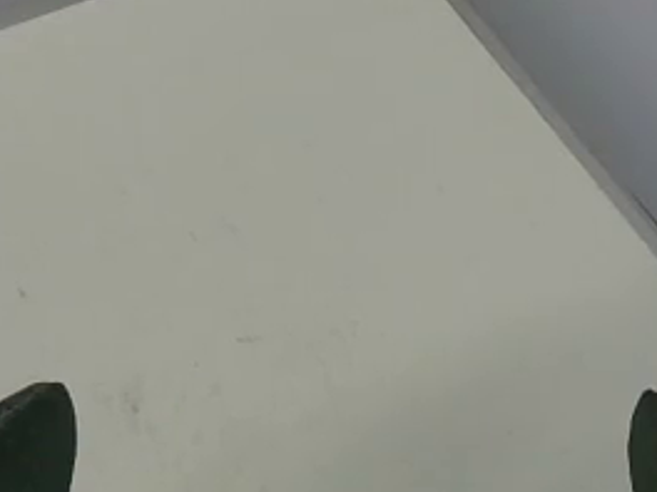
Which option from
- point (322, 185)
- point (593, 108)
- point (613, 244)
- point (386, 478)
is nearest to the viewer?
point (386, 478)

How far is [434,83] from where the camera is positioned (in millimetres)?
500

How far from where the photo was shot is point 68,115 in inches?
19.76

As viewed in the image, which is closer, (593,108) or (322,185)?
(322,185)

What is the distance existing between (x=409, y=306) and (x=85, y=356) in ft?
0.457

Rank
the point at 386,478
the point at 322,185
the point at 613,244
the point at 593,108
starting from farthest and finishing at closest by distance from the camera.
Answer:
the point at 593,108 → the point at 322,185 → the point at 613,244 → the point at 386,478

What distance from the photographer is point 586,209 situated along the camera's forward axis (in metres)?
0.447

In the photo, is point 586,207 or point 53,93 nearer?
point 586,207

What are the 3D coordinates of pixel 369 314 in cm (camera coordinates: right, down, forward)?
(1.8, 3.0, 42.1)

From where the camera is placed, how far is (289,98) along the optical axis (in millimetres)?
500

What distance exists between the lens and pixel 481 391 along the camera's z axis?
0.396 meters

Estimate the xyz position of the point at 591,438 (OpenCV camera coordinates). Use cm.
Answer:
(10.4, 7.6, 38.1)

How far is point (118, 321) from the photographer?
427mm

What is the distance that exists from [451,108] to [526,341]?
0.137 m

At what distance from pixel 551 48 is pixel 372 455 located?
26.0 cm

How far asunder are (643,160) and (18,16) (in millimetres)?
355

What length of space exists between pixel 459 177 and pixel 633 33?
0.345ft

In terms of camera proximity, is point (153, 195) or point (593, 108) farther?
point (593, 108)

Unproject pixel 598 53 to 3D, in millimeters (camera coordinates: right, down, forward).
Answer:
(135, -96, 489)

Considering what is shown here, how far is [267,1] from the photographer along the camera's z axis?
54.5 centimetres

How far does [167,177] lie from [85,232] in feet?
0.154

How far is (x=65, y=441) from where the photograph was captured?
0.147 metres

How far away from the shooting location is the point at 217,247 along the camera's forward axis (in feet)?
1.467
